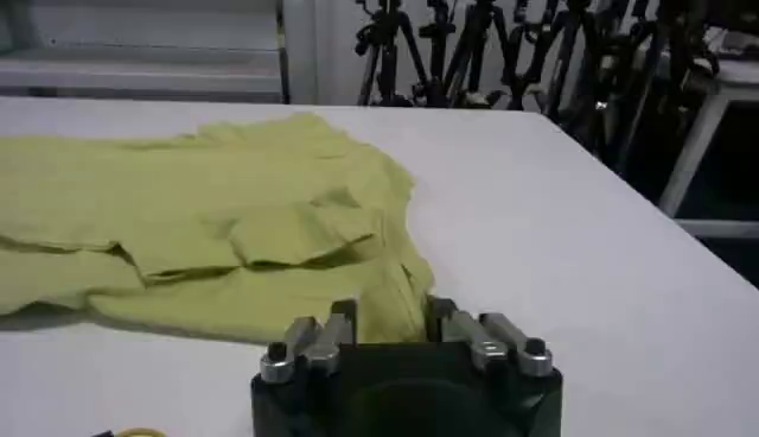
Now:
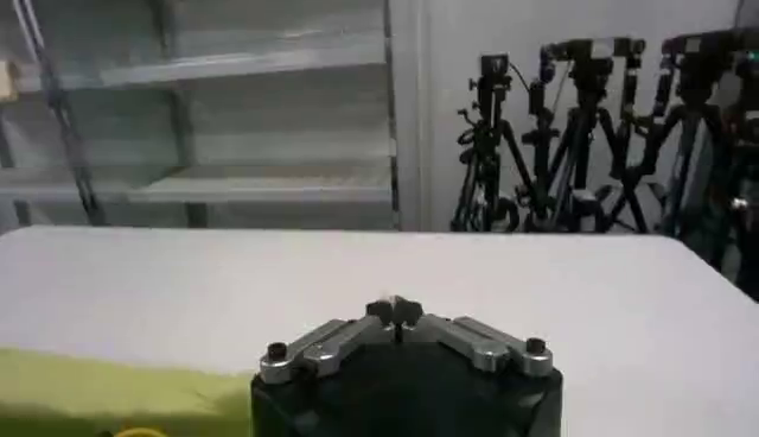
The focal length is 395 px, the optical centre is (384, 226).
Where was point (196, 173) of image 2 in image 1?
[39, 56]
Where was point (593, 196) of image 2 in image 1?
[485, 100]
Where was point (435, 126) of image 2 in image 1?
[334, 20]
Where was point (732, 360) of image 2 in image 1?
[567, 192]
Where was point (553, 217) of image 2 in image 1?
hidden
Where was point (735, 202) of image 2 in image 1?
[598, 105]
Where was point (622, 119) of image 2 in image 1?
[514, 23]
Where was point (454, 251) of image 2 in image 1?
[337, 119]
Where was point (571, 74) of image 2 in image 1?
out of view
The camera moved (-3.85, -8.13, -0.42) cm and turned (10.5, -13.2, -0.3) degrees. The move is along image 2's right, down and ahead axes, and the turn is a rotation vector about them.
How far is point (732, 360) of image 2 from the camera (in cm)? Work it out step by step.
In image 1: (567, 192)
Lens distortion: small
Without the rotation = (567, 192) rotated by (-10.5, 13.2, 0.3) degrees = (694, 267)
Parallax in y = 267 - 360 = -93 px
Pixels from centre = 267 - 226 = 41 px
Depth = (focal length · move down - pixels from centre · move ahead) / parallax = (395 · (-8.13) - 41 · (-0.42)) / (-93) = (-3211.35 - (-17.22)) / (-93) = -3194.13 / (-93) = 34.3 cm
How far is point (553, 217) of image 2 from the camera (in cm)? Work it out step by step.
In image 1: hidden, so can't triangulate
Depth ≈ 111.8 cm
